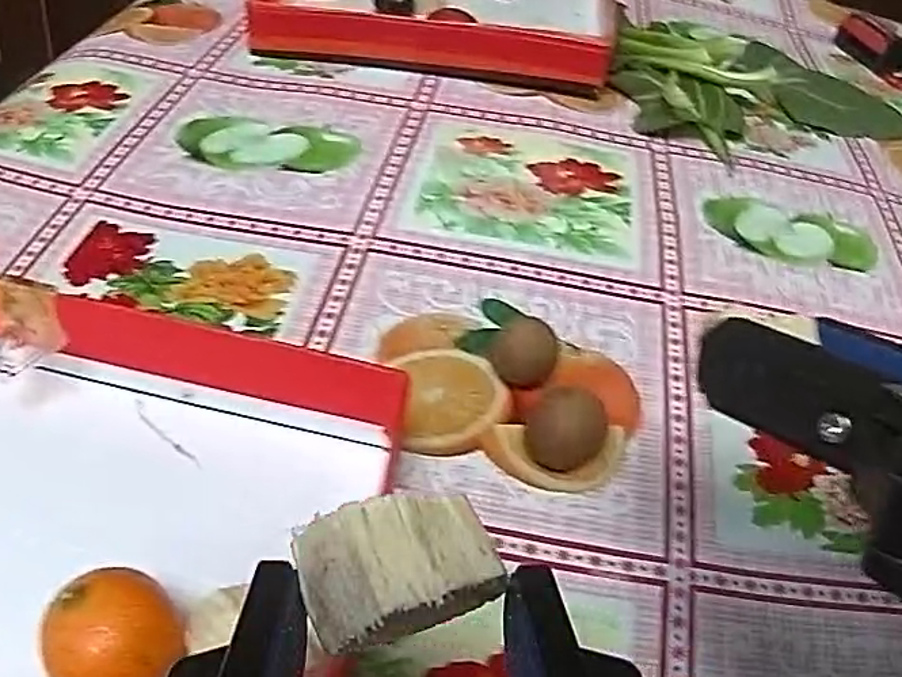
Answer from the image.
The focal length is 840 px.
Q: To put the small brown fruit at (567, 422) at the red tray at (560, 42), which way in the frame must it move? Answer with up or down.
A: up
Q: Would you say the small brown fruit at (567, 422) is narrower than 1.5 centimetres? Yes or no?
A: no
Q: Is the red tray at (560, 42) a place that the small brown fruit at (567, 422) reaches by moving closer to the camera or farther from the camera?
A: farther
